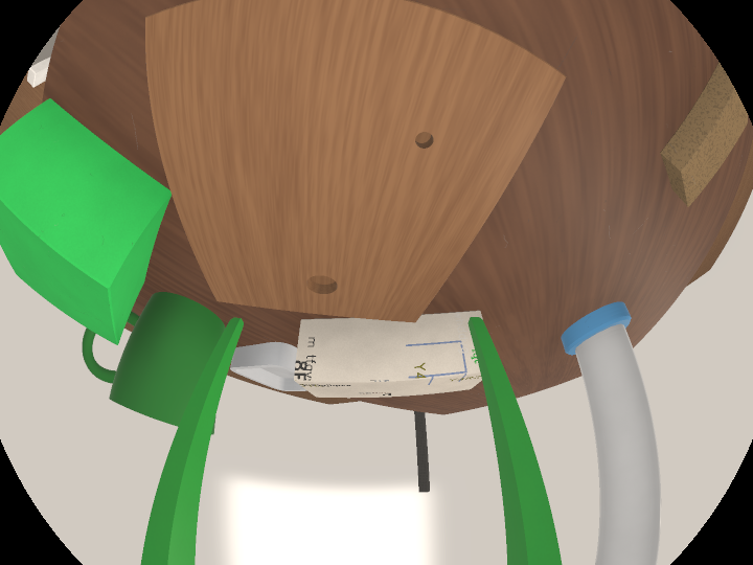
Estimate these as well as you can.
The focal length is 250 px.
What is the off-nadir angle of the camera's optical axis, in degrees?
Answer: 53°
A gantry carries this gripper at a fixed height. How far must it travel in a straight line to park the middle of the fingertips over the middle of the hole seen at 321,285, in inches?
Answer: 0.9 in
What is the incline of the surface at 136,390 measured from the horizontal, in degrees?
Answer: 88°
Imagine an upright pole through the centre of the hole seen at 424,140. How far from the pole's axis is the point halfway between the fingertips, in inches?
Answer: 2.3 in
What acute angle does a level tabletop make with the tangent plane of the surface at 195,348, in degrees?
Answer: 84°
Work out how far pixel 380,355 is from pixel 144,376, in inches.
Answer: 6.0 in
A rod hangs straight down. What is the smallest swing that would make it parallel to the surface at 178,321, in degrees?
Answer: 7°
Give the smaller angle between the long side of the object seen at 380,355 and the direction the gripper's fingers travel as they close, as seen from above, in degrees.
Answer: 2°
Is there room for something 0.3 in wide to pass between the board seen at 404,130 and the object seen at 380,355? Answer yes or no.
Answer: yes
